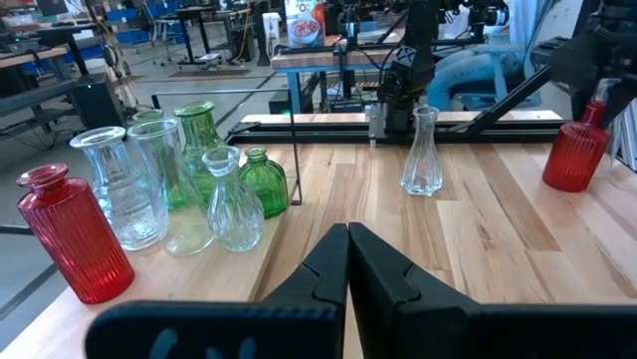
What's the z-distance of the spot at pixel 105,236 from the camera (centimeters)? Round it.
About 30 cm.
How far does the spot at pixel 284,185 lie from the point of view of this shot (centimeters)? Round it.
About 42 cm.
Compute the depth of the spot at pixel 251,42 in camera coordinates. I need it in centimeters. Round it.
About 557 cm.
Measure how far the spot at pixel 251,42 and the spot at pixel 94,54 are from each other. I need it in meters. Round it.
About 2.35 m.
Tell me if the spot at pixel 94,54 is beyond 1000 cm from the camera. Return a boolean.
False
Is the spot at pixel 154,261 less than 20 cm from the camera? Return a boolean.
False
